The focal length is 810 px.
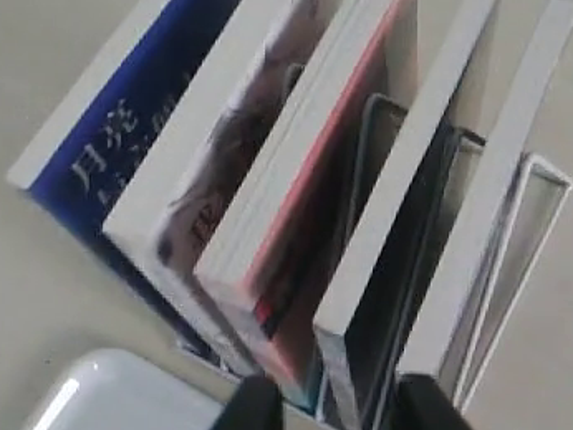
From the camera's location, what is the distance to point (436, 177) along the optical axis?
0.297 metres

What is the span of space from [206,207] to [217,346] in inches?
4.74

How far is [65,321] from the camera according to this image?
1.645 feet

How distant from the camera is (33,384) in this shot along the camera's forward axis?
1.601 feet

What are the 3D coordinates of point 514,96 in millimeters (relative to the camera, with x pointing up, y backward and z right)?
(39, -265, 75)

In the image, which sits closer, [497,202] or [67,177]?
[497,202]

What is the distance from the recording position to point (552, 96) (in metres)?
0.502

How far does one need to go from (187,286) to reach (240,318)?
0.035 metres

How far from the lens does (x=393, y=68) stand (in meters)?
0.329

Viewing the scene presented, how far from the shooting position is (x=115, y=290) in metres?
0.503

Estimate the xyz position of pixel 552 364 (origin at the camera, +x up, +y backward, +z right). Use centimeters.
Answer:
(-8.1, -43.1, 14.3)

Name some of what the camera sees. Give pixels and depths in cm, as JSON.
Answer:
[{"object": "blue book", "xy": [139, 105], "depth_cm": 29.3}]

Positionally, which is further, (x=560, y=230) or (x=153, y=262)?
(x=560, y=230)

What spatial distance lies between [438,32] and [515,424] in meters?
0.262

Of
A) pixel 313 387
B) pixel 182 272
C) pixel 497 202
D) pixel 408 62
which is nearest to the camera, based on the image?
pixel 497 202

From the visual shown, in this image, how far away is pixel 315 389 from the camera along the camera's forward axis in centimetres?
38.3

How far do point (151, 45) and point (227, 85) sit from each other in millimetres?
29

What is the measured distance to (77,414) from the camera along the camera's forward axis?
1.537ft
